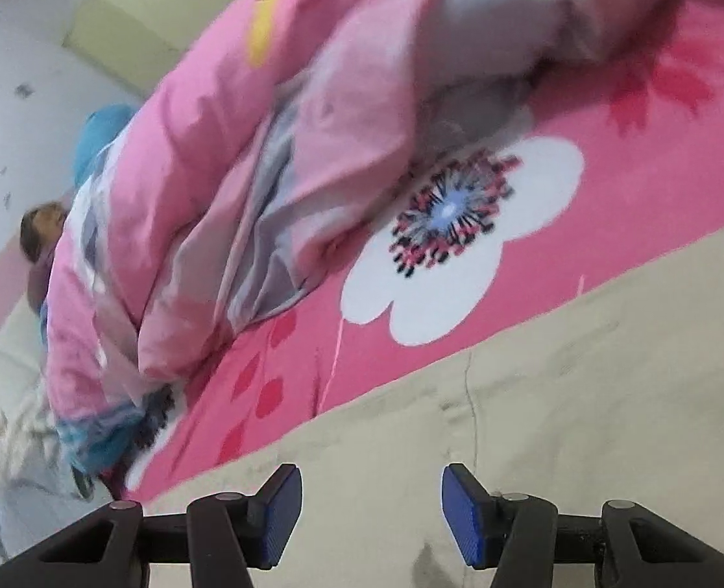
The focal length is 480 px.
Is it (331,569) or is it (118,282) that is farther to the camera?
(118,282)

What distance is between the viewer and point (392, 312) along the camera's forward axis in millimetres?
367

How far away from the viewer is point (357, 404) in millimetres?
295

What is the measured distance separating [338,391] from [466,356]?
0.145 meters

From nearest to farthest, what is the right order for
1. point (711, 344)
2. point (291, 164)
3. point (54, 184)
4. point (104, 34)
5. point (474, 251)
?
point (711, 344)
point (474, 251)
point (291, 164)
point (54, 184)
point (104, 34)

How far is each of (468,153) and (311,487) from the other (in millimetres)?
308

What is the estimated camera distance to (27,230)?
1.190m

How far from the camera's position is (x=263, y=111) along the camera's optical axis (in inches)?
18.44

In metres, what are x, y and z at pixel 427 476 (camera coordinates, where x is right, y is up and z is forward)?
(0.031, -0.087, 0.218)

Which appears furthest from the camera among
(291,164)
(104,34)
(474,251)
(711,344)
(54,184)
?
(104,34)

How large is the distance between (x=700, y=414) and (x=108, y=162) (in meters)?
0.603

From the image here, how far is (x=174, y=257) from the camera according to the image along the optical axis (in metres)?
0.534

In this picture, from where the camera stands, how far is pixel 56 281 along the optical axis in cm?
56.0

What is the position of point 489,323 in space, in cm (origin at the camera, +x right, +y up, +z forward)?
(7.4, -1.6, 27.5)

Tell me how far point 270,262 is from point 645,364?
411mm

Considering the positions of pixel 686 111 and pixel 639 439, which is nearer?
pixel 639 439

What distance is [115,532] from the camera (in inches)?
2.76

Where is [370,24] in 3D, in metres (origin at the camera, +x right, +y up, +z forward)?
(0.005, 0.222, 0.353)

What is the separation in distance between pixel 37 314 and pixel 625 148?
1.440 meters

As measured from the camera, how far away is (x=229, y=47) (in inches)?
17.34

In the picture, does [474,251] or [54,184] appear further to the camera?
[54,184]

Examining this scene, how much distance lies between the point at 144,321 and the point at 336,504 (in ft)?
1.363

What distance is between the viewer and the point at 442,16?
30.7cm
